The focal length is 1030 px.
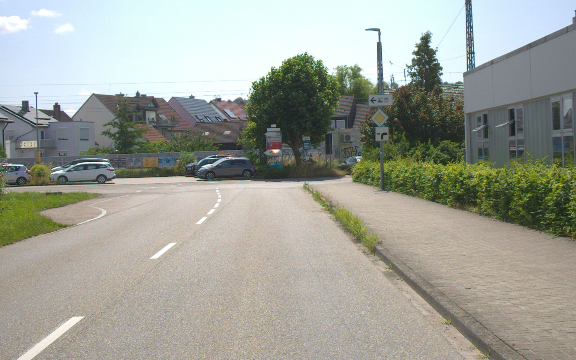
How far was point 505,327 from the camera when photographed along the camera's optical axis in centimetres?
859

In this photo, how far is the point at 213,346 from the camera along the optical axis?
8.44 metres

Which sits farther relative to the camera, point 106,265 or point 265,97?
point 265,97

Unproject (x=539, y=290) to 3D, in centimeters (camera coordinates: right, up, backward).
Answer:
(261, -117, -1061)

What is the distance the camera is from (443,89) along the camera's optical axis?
57.4m

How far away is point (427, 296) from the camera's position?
449 inches

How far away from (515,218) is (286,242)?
15.4 feet

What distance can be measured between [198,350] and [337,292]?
3999mm

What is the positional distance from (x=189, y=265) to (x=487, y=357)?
7715mm

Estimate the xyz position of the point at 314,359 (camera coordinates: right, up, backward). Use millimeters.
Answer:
(222, -1408, -7967)

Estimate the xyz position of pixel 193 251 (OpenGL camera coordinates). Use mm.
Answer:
(-1558, -1247, -17214)

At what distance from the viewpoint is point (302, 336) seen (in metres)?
9.00

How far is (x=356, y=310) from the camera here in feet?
34.6

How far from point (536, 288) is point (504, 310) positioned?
59.5 inches

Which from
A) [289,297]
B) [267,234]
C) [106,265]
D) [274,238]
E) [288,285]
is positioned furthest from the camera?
[267,234]

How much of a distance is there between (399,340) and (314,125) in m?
65.5

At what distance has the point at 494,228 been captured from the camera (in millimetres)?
18868

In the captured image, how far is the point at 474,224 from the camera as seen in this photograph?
2012 cm

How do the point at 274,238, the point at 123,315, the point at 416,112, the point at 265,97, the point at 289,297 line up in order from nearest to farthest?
the point at 123,315 < the point at 289,297 < the point at 274,238 < the point at 416,112 < the point at 265,97

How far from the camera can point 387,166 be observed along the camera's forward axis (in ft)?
151

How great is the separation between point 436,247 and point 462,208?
9.73 metres

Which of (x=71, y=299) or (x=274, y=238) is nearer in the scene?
(x=71, y=299)

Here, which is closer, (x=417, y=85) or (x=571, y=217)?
(x=571, y=217)
